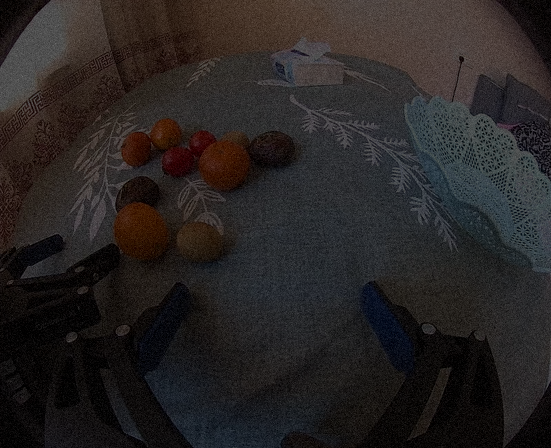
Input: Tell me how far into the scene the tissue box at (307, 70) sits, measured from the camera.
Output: 10.3in.
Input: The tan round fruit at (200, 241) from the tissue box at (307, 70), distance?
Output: 12.1in or so.
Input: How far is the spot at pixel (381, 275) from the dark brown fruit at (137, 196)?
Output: Around 7.1in, point to point.
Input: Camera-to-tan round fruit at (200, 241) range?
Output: I'd estimate 4.5in.
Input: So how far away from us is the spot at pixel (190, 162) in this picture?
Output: About 6.8in.
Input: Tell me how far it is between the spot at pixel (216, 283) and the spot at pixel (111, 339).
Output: approx 2.7in
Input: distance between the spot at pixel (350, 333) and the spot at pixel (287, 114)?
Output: It's about 9.1in.
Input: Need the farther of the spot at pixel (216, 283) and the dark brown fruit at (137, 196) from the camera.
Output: It would be the dark brown fruit at (137, 196).
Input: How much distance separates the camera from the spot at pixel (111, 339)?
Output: Roughly 2.1in.
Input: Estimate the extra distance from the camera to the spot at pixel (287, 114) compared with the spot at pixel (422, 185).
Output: I'd say 3.0in.
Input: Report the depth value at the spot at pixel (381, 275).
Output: The camera is 4.4in from the spot at pixel (381, 275).
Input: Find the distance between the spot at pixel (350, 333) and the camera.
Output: 3.7in, roughly.
